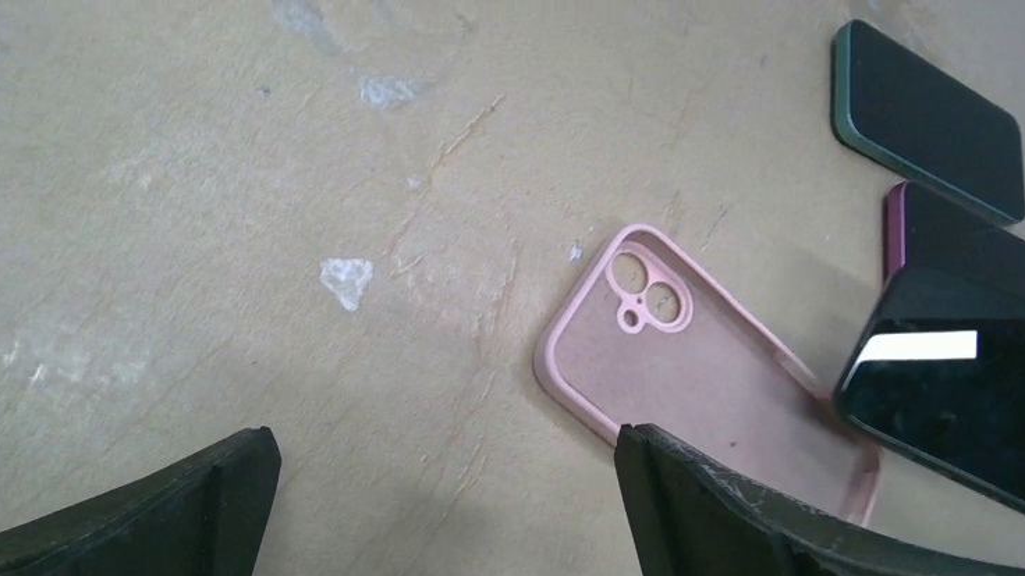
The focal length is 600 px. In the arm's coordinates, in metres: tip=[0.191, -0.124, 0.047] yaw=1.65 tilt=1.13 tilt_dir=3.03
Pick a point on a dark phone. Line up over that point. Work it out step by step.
Dark phone: at (917, 121)
Where the gripper would land: (408, 451)
Error right in the picture ~ 0.260 m
Error up in the picture ~ 0.175 m
Picture right, in the arm's axes = (cos(yaw), sin(yaw)) = (cos(1.65), sin(1.65)) = (-0.079, 0.997)
Picture up, in the arm's axes = (-sin(yaw), cos(yaw)) = (-0.997, -0.079)
Move = error right * picture right + error up * picture up = 0.260 * (-0.079, 0.997) + 0.175 * (-0.997, -0.079) = (-0.195, 0.245) m
New position = tip + move = (0.191, -0.124) + (-0.195, 0.245) = (-0.004, 0.121) m
Length of the move = sqrt((-0.195)**2 + 0.245**2) = 0.313 m
Lined up before the move (within 0.02 m)? 0.313 >= 0.02, so no
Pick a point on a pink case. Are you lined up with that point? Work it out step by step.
Pink case: at (695, 374)
Where the gripper would land: (408, 451)
Error right in the picture ~ 0.111 m
Error up in the picture ~ 0.032 m
Picture right, in the arm's axes = (cos(yaw), sin(yaw)) = (cos(1.65), sin(1.65)) = (-0.079, 0.997)
Picture up, in the arm's axes = (-sin(yaw), cos(yaw)) = (-0.997, -0.079)
Move = error right * picture right + error up * picture up = 0.111 * (-0.079, 0.997) + 0.032 * (-0.997, -0.079) = (-0.041, 0.108) m
New position = tip + move = (0.191, -0.124) + (-0.041, 0.108) = (0.150, -0.016) m
Length of the move = sqrt((-0.041)**2 + 0.108**2) = 0.116 m
Lined up (within 0.02 m)? 0.116 >= 0.02, so no
